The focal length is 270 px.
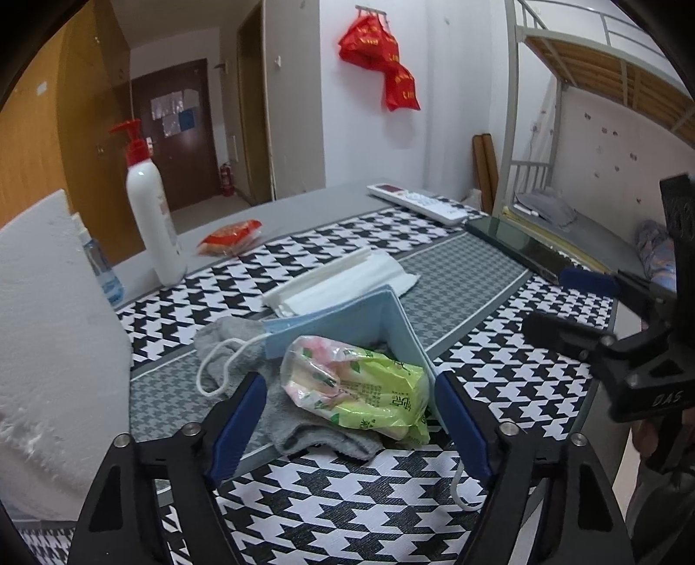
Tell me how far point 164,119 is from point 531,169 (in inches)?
152.41

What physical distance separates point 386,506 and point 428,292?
18.4cm

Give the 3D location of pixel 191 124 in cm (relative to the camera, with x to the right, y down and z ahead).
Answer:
(-202.6, -227.3, 240.5)

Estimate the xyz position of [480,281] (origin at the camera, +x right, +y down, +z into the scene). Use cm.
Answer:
(13.6, -2.2, 25.5)

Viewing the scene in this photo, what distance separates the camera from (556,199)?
3.885 feet

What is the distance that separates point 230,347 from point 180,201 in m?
3.776

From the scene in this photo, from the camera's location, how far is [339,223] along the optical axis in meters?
0.365

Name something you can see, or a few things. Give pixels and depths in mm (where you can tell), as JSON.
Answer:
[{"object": "grey sock", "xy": [300, 421], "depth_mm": 125}, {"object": "red packet", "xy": [230, 234], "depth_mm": 301}, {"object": "white foam block", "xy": [52, 347]}, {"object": "houndstooth tablecloth", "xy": [348, 513], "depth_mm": 106}, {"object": "bunk bed", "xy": [608, 65]}, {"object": "pump bottle", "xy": [152, 217], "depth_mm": 210}]

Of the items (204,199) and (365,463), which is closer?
(365,463)

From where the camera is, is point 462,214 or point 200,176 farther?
point 200,176

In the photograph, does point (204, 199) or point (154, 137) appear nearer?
point (154, 137)

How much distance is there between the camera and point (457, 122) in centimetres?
150.0

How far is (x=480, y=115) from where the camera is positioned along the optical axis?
158.6 centimetres

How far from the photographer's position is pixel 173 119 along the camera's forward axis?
2.206m

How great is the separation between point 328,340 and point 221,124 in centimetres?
382.4

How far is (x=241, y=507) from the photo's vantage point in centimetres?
10.4

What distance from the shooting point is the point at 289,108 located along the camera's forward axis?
1250mm

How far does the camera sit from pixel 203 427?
2.76 inches
